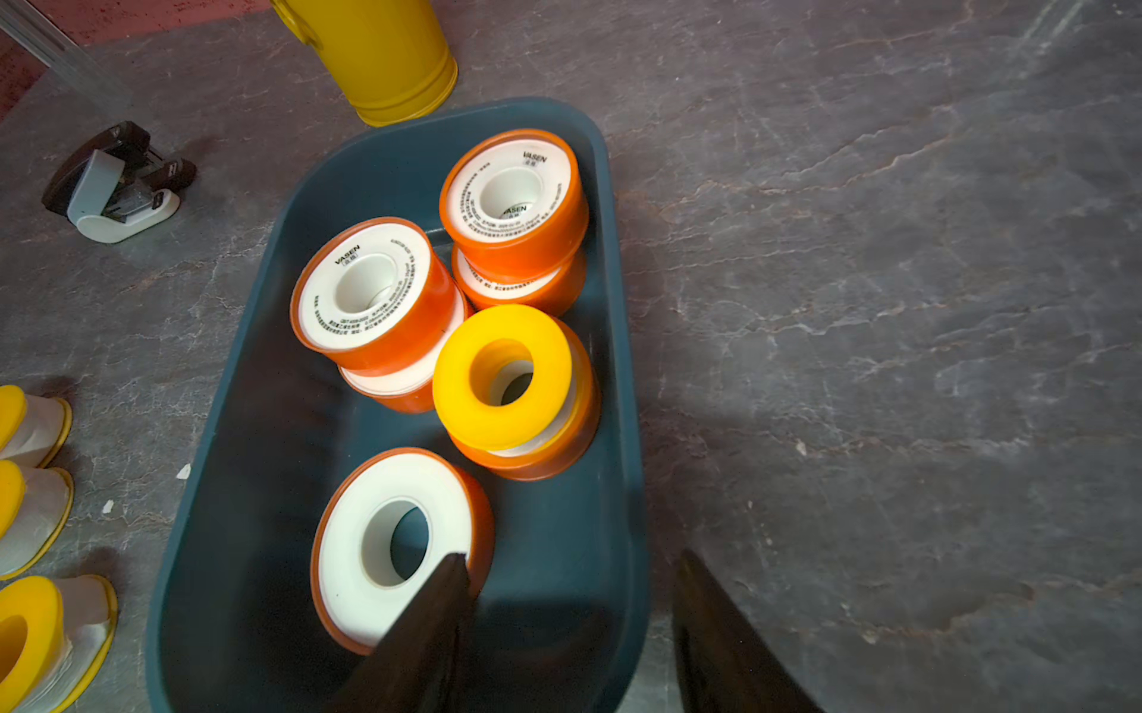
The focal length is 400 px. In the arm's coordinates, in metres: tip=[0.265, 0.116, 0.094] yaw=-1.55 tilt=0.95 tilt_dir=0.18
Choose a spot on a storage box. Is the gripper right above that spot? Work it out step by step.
Storage box: pixel (248, 402)
Where the gripper would land: (605, 574)
Offset right in the picture ≈ -0.141 m
Offset up in the picture ≈ 0.059 m
Picture right, in the arm's axes = (cos(yaw), sin(yaw)) = (cos(-1.55), sin(-1.55)) = (0.021, -1.000)
Picture up, in the arm's axes = (-sin(yaw), cos(yaw)) = (1.000, 0.021)
Move = offset right × picture right + offset up × picture up = -0.141 × (0.021, -1.000) + 0.059 × (1.000, 0.021) = (0.056, 0.142) m
Target = tip + move = (0.265, 0.116) + (0.056, 0.142) = (0.321, 0.258) m
Distance to move = √(0.056² + 0.142²) = 0.153 m
Lined up (within 0.02 m)? 0.153 ≥ 0.02, so no
